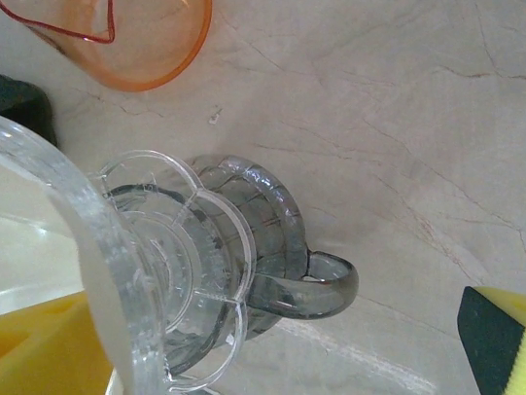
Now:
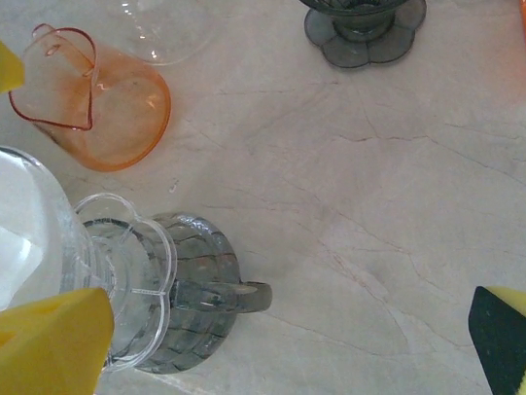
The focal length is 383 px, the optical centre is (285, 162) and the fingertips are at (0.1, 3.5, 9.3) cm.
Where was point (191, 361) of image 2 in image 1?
[247, 336]
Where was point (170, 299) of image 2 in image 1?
[247, 304]
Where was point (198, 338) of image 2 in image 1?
[262, 319]
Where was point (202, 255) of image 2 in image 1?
[267, 220]
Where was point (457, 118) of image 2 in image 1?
out of view
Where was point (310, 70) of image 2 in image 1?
out of view
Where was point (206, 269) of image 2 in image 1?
[273, 237]
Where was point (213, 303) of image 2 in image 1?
[292, 302]
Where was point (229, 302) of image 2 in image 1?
[315, 302]
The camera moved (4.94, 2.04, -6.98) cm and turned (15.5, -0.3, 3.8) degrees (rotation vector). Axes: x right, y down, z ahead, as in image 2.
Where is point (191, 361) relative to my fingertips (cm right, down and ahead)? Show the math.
In image 1: (247, 336)
Lens distortion: small
Without the rotation = (247, 336) rotated by (-15.5, 0.3, -3.8) degrees = (260, 485)
Disparity in y = 485 - 361 = 124 px
Pixels from centre = 485 - 162 = 323 px
Depth = (focal length × move down - pixels from centre × move ahead) / disparity = (383 × 2.04 - 323 × (-6.98)) / 124 = (781.32 - (-2254.54)) / 124 = 3035.86 / 124 = 24.5 cm
Right of the camera = (x - centre x) × depth / focal length = (191 - 285) × 24.5 / 383 = -6.0 cm
Down from the camera = (y - centre y) × depth / focal length = (361 - 162) × 24.5 / 383 = 12.7 cm
Offset = (right, down, depth) - fingertips = (-6.0, 12.7, 24.5) - (0.1, 3.5, 9.3) = (-6.1, 9.2, 15.2) cm
Between the fingers? no
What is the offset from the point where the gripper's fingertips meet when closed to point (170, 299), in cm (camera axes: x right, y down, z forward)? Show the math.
In image 1: (247, 304)
Lens distortion: small
Without the rotation = (247, 304) rotated by (-15.5, 0.3, -3.8) degrees = (258, 441)
Disparity in y = 441 - 299 = 142 px
Pixels from centre = 441 - 162 = 279 px
Depth = (focal length × move down - pixels from centre × move ahead) / disparity = (383 × 2.04 - 279 × (-6.98)) / 142 = (781.32 - (-1947.42)) / 142 = 2728.74 / 142 = 19.2 cm
Right of the camera = (x - centre x) × depth / focal length = (170 - 285) × 19.2 / 383 = -5.8 cm
Down from the camera = (y - centre y) × depth / focal length = (299 - 162) × 19.2 / 383 = 6.9 cm
Offset = (right, down, depth) - fingertips = (-5.8, 6.9, 19.2) - (0.1, 3.5, 9.3) = (-5.9, 3.4, 9.9) cm
Between the fingers? no
